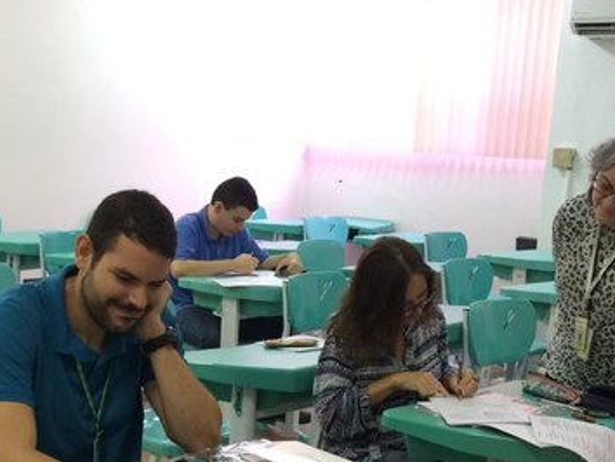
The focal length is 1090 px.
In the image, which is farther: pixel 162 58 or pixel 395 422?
pixel 162 58

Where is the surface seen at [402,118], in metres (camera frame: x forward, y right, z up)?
(8.46, 0.71, 0.84)

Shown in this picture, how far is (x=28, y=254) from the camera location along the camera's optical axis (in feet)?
19.0

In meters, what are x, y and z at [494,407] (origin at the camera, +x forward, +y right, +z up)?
(2.65, 0.45, -0.43)

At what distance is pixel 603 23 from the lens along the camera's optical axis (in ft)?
20.9

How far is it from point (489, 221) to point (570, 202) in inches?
198

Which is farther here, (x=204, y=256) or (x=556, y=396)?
(x=204, y=256)

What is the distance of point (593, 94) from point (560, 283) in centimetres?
384

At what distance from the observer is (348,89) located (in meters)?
8.80

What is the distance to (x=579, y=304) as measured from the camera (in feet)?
9.64

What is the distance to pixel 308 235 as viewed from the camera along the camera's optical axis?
7.51 metres

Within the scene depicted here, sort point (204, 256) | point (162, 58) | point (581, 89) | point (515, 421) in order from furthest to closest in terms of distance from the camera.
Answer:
point (162, 58) → point (581, 89) → point (204, 256) → point (515, 421)

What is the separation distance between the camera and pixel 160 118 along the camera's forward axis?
7.91m

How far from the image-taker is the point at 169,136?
7.98 metres

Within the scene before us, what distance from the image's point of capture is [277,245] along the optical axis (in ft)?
20.7

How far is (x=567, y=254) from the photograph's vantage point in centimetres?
297

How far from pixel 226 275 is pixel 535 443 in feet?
8.37

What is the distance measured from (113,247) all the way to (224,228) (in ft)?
9.71

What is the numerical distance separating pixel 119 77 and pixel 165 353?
568cm

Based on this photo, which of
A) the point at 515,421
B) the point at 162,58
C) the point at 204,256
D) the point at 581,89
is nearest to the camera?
the point at 515,421

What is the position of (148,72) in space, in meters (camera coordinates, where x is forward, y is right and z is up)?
(7.79, -1.13, 1.12)

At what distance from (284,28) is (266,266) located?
13.7ft

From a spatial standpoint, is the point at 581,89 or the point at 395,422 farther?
the point at 581,89
